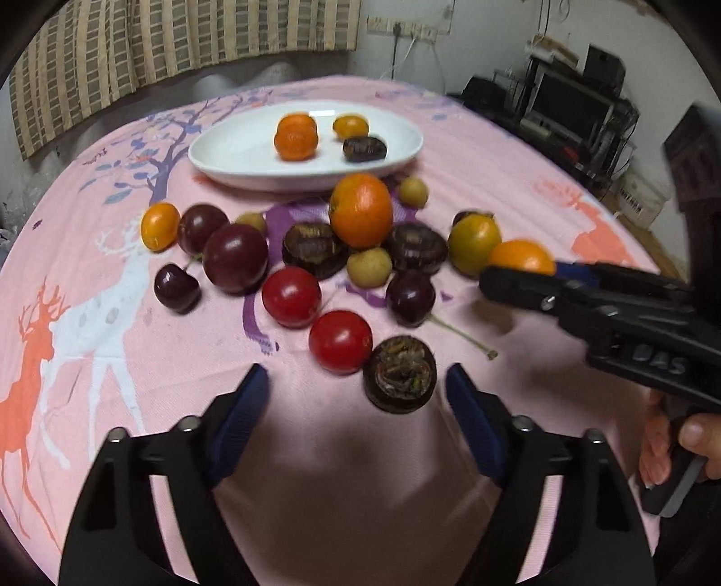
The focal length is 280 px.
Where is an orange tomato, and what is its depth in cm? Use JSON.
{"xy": [161, 218], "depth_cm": 16.5}
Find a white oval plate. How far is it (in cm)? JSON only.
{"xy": [236, 153], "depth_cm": 26.8}
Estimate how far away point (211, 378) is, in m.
0.124
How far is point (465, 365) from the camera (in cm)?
13.8
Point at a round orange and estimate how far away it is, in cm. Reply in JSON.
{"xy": [361, 208], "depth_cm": 13.8}
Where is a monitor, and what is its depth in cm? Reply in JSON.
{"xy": [554, 100], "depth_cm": 85.2}
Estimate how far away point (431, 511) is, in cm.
9.1
